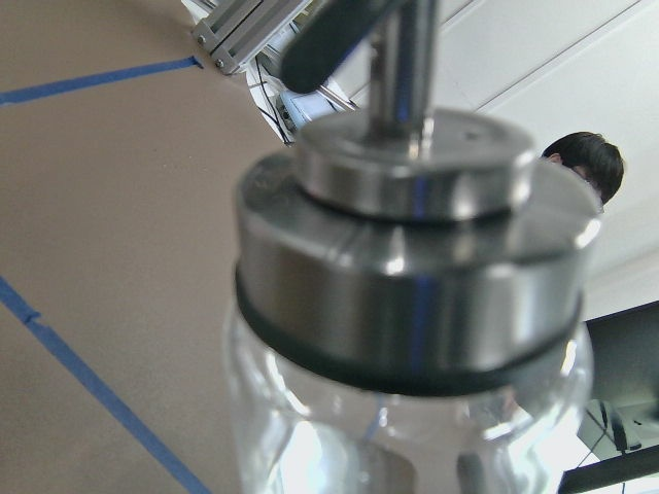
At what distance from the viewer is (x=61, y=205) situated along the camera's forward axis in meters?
0.317

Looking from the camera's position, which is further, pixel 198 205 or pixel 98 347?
pixel 198 205

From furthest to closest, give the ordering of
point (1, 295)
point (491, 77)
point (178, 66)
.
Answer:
point (491, 77)
point (178, 66)
point (1, 295)

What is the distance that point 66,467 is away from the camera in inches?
9.64

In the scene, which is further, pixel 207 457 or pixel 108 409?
pixel 207 457

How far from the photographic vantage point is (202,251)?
1.312 ft

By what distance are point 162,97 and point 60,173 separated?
0.534ft

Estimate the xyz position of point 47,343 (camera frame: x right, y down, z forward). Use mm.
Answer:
(-159, 55, 268)

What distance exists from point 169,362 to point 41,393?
8.3 cm

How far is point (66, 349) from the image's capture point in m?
0.274

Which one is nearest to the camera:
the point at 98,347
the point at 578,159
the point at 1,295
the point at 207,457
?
the point at 1,295

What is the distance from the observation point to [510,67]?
7.279 feet

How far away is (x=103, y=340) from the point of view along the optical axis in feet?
0.965

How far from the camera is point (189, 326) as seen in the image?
352mm

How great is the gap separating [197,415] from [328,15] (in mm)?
259

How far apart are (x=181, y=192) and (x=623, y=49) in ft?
7.442

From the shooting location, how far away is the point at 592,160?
3.761 ft

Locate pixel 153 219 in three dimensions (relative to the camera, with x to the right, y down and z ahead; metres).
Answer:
(-0.139, -0.020, 0.375)

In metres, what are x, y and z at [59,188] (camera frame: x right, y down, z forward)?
(-0.184, -0.038, 0.322)

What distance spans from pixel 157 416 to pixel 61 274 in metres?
0.106

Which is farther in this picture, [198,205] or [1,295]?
[198,205]

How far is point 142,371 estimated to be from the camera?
12.02 inches

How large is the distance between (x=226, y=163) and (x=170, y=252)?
0.149 meters
